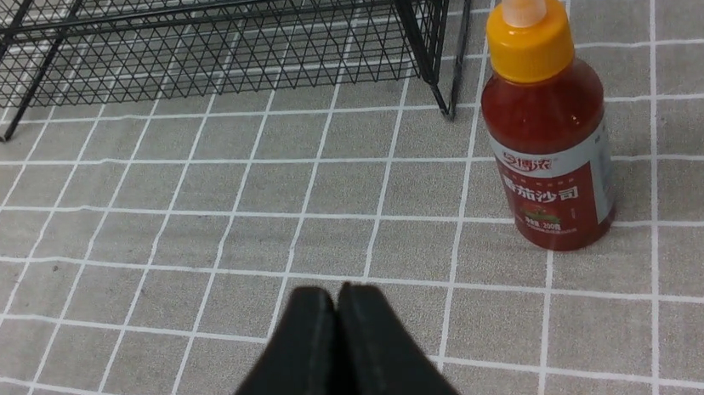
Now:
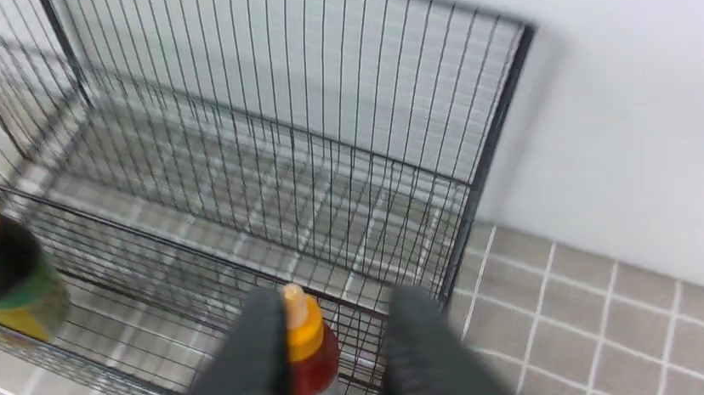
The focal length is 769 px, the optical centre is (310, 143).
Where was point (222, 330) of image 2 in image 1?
[252, 46]
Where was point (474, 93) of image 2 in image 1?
out of view
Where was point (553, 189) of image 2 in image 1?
out of view
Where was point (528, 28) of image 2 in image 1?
out of view
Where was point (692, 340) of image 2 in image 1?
out of view
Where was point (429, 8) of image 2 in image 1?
out of view
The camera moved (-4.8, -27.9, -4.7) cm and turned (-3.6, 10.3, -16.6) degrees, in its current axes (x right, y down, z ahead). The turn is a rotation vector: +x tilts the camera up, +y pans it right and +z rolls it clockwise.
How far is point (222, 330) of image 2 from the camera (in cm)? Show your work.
Match in image 1: (252, 46)
Lens distortion: small
Without the rotation = (252, 46) rotated by (3.6, -10.3, 16.6) degrees = (149, -40)
Parallax in y = -40 - 330 = -370 px
Pixels from centre = -40 - 143 = -183 px
Depth = (focal length · move down - pixels from centre · move ahead) / parallax = (769 · (-27.9) - (-183) · (-4.7)) / (-370) = (-21455.1 - 860.1) / (-370) = -22315.2 / (-370) = 60.3 cm
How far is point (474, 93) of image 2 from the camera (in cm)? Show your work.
Match in image 1: out of view, so can't triangulate
Depth ≈ 51.6 cm
